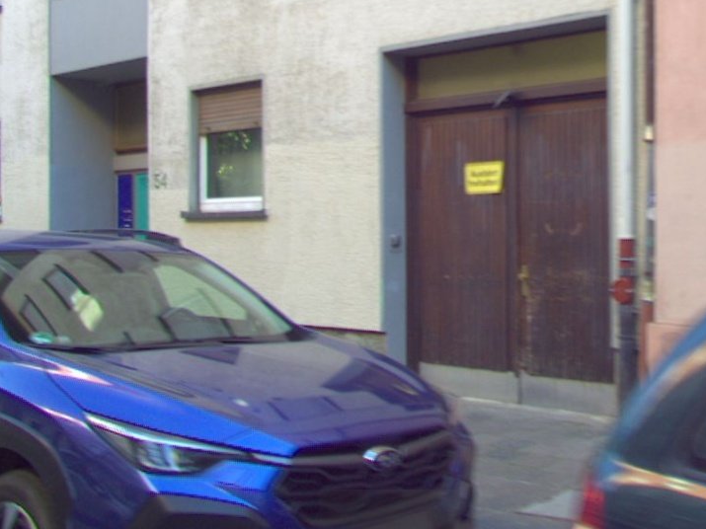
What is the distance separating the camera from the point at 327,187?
9.16m

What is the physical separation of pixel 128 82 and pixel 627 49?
8.37 meters

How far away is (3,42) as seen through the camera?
1382 centimetres

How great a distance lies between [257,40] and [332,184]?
1.76m

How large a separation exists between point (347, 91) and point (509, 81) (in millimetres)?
1674

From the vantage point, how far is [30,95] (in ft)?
43.7

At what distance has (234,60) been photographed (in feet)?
33.2

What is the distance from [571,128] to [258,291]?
339cm

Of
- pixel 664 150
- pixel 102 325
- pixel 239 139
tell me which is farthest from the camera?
pixel 239 139

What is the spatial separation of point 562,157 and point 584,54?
0.80 meters

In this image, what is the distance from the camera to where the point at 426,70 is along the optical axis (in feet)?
28.5

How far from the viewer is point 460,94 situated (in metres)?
8.21

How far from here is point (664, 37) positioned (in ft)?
20.8

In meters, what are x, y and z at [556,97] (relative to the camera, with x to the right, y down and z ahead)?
(1.62, -1.30, 7.65)

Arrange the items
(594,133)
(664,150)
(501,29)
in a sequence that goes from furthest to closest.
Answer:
(501,29) > (594,133) > (664,150)

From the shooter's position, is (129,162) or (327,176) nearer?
(327,176)

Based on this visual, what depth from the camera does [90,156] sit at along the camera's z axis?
13.4 meters

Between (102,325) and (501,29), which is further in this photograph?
(501,29)

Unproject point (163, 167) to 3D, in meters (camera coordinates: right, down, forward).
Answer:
(-2.03, -1.05, 11.16)

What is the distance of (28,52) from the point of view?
1327 centimetres

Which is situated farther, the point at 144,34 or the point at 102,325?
the point at 144,34

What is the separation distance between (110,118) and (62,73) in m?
0.82

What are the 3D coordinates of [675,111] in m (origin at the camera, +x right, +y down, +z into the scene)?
(2.14, -0.99, 6.28)
